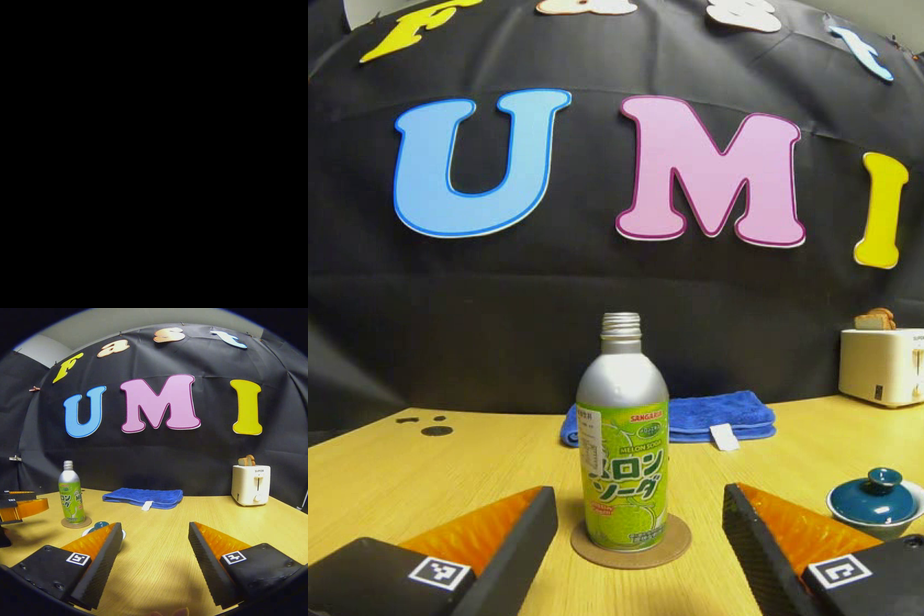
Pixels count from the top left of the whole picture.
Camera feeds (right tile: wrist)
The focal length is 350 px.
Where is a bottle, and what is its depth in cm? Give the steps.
Position in the image: (622, 444)
Endpoints: (578, 435), (668, 435)
Apparent span = 668 - 578 = 90 px
Real span ≈ 5.9 cm
Depth = focal length · real span / apparent span = 350 · 5.9 / 90 = 22.9 cm
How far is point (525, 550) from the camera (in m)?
0.094
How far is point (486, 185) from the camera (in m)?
0.498
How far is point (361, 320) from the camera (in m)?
0.492
